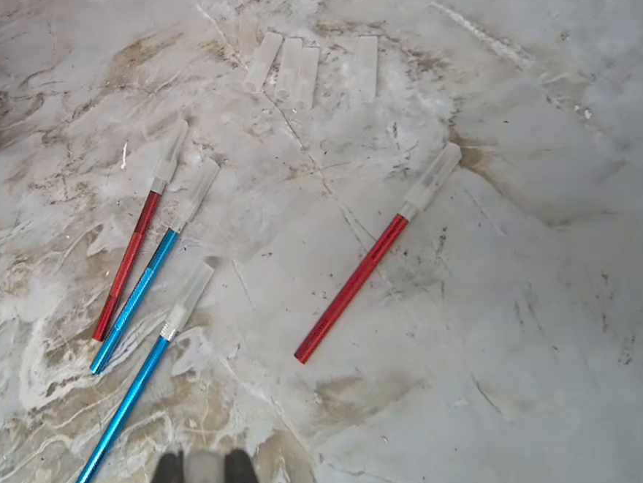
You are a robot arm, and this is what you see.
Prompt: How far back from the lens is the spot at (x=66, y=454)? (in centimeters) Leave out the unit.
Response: 27.8

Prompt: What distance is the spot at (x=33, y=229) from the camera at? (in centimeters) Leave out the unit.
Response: 30.8

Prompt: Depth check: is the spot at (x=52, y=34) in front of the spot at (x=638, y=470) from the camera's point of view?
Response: no

